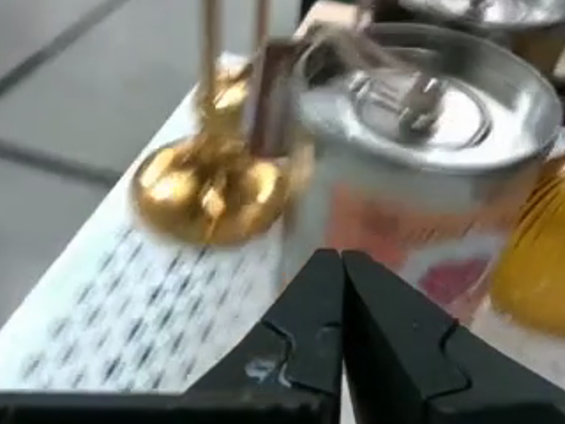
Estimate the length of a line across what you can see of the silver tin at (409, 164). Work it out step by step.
True span: about 6.3 cm
Edge pixels: (303, 141), (529, 190)
Span in pixels = sqrt((529 - 303)^2 + (190 - 141)^2) = 231 px
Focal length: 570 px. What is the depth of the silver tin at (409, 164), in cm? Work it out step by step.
Depth = focal length * true span / span in pixels = 570 * 6.3 / 231 = 15.5 cm
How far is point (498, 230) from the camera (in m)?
0.159
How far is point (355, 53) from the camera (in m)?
0.183
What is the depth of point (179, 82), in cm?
211.2
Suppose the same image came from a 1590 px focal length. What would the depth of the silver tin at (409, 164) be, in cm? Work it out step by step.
Depth = focal length * true span / span in pixels = 1590 * 6.3 / 231 = 43.4 cm
